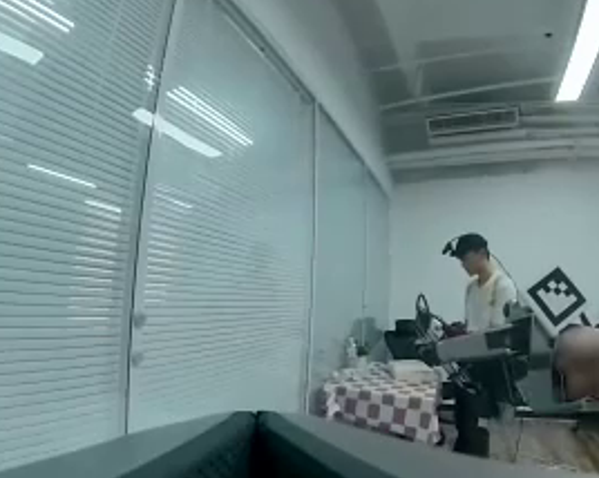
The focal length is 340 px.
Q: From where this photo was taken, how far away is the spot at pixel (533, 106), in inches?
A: approximately 153 inches
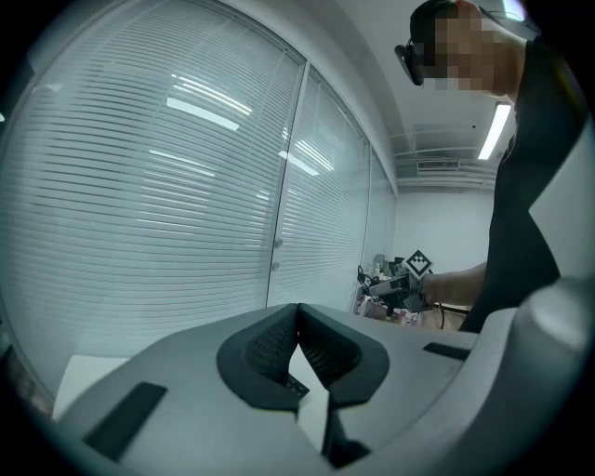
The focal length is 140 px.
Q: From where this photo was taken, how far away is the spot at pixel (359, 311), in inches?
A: approximately 66 inches
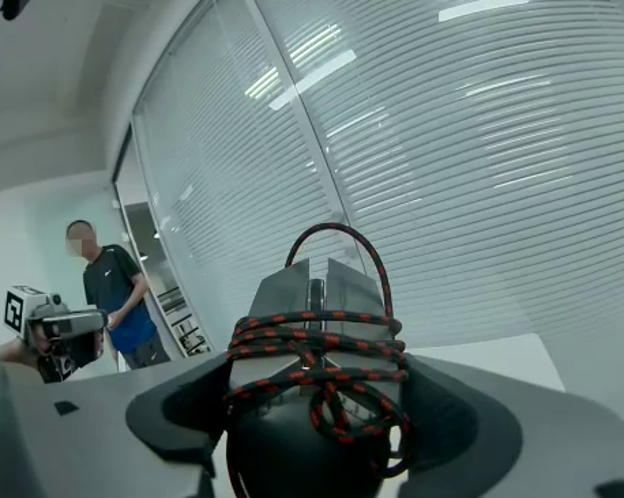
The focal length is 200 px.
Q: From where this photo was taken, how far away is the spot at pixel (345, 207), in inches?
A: approximately 23 inches
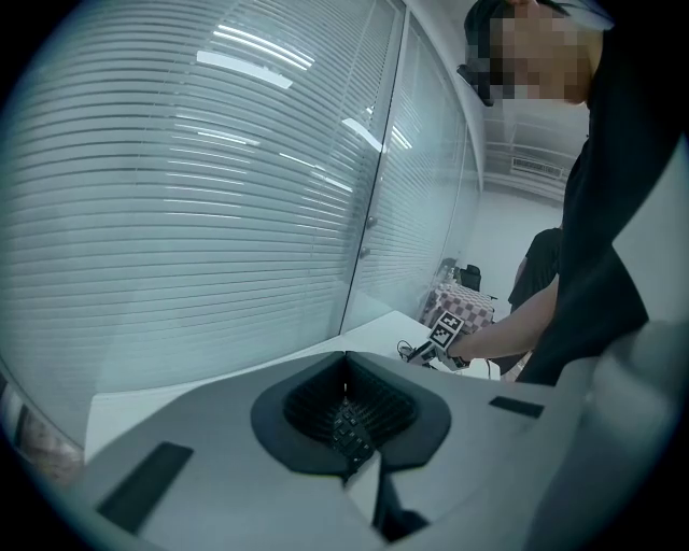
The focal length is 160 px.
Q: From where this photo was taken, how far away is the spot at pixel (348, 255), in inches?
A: approximately 21 inches
